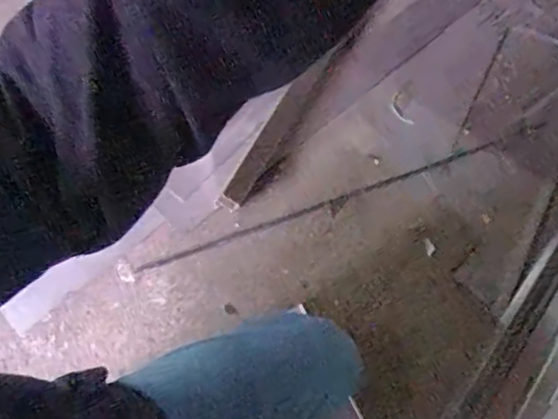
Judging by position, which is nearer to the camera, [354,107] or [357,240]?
[357,240]

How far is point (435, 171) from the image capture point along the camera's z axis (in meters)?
1.015

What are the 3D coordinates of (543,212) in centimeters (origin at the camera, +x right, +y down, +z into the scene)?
(47.3, 0.6, 97.6)

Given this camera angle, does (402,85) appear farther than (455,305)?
Yes

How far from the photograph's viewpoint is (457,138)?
1.045 m

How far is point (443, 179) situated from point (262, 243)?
0.355 m

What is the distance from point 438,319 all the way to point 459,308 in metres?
0.039

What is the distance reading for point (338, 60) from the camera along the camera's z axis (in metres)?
1.095

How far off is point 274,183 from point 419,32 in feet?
1.585

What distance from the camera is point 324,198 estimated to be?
990 mm

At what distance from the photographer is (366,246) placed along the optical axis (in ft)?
3.128

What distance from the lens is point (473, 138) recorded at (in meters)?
1.045

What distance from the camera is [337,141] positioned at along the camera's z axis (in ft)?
3.407

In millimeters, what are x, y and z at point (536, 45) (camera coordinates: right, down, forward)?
(532, -338, 1131)

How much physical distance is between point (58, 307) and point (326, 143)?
0.552 meters

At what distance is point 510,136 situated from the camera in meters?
1.046

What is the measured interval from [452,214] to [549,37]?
46.3cm

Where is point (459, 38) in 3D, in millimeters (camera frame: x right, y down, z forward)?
(383, -364, 1163)

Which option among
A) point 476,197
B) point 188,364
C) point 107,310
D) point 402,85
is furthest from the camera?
point 402,85

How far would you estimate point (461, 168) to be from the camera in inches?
40.14

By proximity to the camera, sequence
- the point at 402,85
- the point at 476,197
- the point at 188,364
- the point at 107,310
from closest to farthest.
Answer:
the point at 188,364 → the point at 107,310 → the point at 476,197 → the point at 402,85

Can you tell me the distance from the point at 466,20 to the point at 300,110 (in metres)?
0.438

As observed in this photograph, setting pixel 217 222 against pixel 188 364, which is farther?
pixel 217 222
